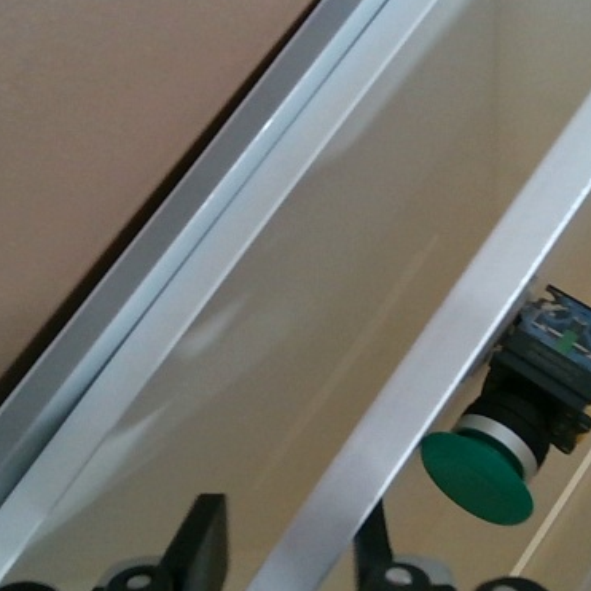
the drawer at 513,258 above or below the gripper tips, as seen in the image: above
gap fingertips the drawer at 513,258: 3.6 inches
